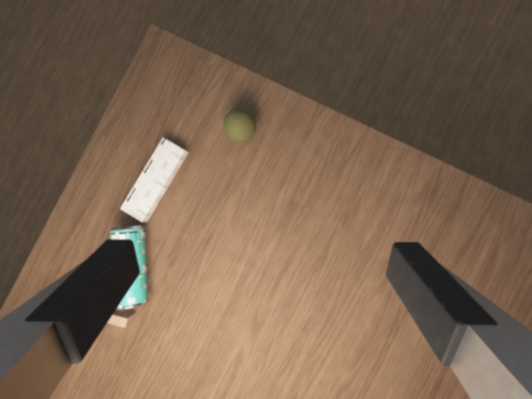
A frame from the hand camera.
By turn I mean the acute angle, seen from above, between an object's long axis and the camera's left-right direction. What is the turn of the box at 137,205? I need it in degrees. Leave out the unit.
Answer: 59
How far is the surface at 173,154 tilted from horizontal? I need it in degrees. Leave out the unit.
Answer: 0
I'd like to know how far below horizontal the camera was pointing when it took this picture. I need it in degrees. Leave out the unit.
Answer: 86
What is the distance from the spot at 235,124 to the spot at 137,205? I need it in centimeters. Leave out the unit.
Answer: 22
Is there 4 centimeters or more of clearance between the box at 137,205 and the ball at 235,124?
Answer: yes
